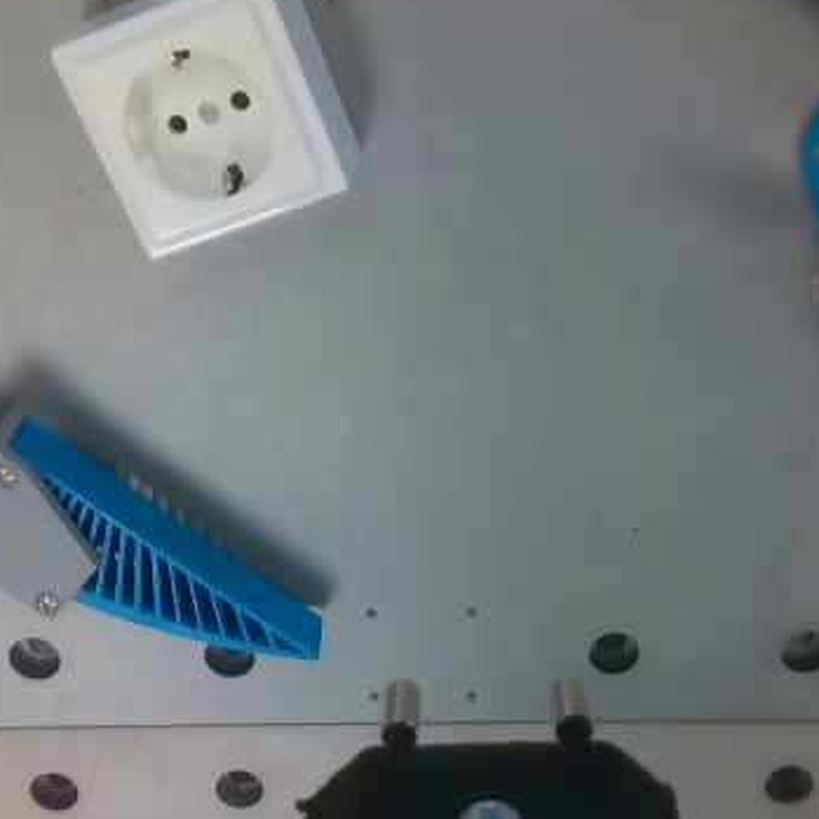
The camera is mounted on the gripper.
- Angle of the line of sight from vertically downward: 24 deg
